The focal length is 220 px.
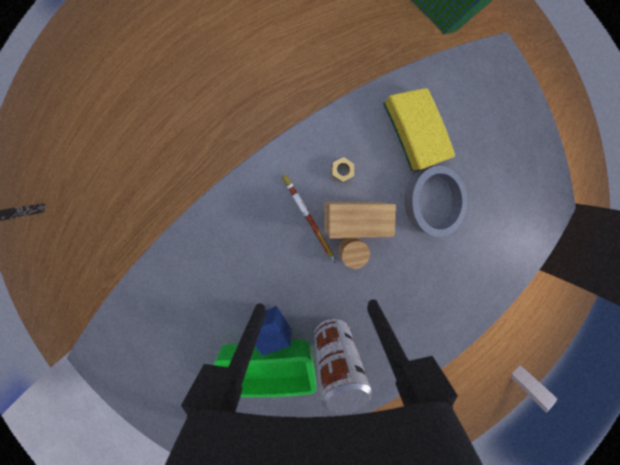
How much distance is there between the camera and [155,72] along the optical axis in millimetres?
807

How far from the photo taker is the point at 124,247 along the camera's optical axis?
97.4 centimetres

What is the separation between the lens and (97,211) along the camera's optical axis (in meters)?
0.924

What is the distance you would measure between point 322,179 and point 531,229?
455 millimetres

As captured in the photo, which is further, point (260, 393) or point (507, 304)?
point (507, 304)

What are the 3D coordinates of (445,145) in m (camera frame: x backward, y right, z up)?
(-0.243, 0.179, 0.115)

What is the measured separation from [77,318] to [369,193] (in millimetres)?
2337

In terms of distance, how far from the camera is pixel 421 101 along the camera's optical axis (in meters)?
0.231

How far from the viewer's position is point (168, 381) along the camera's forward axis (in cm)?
32.3

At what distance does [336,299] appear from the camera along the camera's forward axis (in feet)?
0.988

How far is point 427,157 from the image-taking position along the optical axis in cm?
24.5

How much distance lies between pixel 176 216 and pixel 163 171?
0.241m

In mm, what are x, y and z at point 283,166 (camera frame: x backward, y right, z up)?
(-266, -33, 82)

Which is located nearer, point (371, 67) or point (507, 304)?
point (507, 304)

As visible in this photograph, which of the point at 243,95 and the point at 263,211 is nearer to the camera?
the point at 263,211

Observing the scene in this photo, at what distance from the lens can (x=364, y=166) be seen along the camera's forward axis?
271 millimetres

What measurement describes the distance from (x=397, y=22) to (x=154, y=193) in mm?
1663
